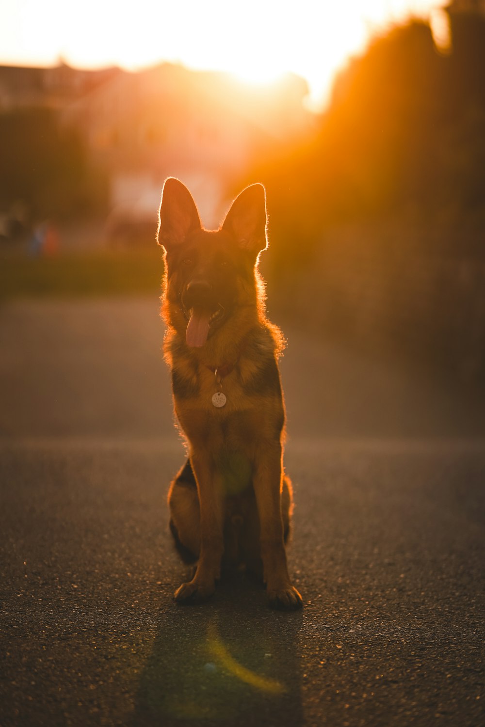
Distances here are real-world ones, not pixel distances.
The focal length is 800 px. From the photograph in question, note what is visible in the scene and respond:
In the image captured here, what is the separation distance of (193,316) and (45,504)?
2642 millimetres

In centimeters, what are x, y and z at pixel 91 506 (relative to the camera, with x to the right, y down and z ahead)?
(-115, 109, 612)

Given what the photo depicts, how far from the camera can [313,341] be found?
16.0 metres

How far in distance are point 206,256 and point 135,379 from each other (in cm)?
849

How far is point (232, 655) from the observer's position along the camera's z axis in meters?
3.41

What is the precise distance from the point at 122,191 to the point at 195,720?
4546cm

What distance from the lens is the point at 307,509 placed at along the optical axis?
6.26 metres

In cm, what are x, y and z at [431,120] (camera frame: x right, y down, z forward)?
(329, -423, 1395)

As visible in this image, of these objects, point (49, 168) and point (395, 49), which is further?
point (49, 168)

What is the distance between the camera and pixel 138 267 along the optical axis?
1164 inches

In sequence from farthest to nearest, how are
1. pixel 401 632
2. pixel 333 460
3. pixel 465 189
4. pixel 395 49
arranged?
pixel 395 49 → pixel 465 189 → pixel 333 460 → pixel 401 632

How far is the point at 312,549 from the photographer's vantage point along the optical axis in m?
5.23

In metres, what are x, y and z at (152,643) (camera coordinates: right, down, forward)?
(-0.40, 1.24, 3.54)

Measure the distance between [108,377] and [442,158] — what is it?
20.9 ft

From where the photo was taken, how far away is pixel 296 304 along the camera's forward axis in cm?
1817

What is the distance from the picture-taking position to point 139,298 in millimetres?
24453

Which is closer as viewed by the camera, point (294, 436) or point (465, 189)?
point (294, 436)

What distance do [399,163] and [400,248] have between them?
1.75 metres

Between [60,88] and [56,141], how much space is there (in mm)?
10198

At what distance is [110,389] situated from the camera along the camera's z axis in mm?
11586

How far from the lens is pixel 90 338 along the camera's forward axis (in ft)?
53.6

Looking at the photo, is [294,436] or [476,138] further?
[476,138]

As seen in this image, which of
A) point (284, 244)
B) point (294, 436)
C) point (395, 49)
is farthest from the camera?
point (284, 244)
